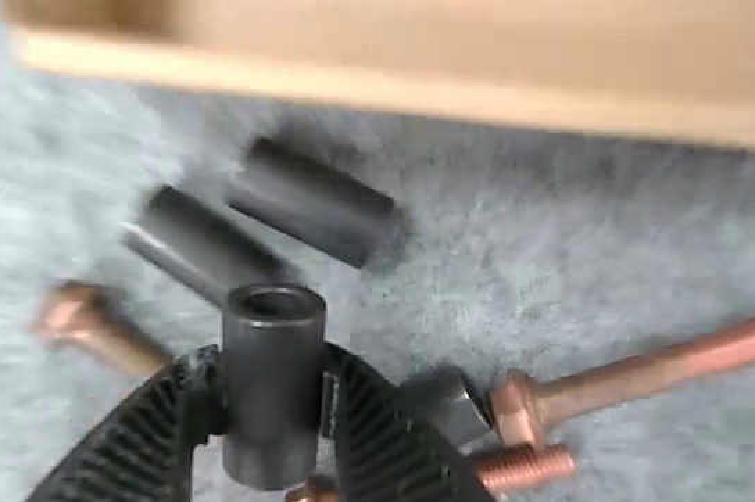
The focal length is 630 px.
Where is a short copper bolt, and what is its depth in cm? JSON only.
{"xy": [74, 315], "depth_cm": 16.4}
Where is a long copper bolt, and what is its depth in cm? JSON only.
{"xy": [528, 407], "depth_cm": 15.1}
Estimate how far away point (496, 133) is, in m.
0.145
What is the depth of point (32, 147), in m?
0.160
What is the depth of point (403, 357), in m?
0.164
